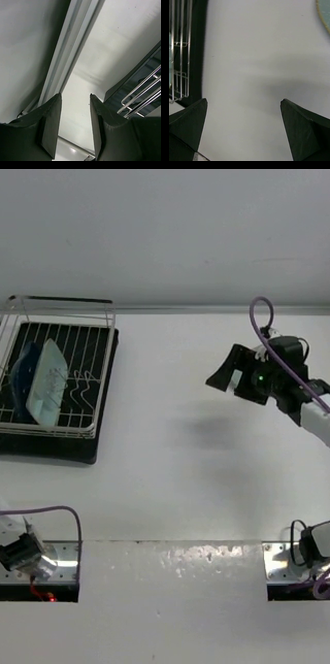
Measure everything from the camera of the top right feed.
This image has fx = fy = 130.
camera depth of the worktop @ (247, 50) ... 341 mm.
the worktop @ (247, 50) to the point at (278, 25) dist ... 96 mm.
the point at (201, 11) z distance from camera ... 393 mm.
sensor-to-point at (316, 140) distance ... 77 mm.
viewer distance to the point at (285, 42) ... 284 mm.
